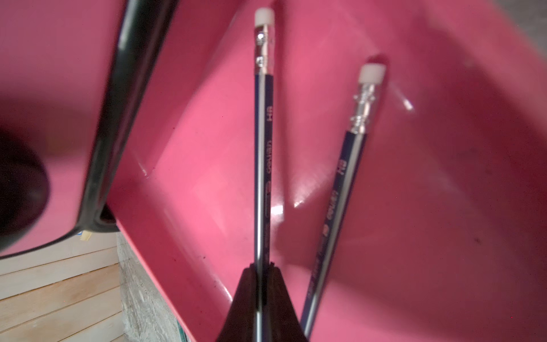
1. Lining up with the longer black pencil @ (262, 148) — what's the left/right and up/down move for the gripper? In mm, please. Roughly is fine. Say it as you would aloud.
One millimetre left / sixty-one millimetres up.
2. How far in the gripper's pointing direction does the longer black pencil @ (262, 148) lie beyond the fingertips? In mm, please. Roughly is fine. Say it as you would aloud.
Seven millimetres.
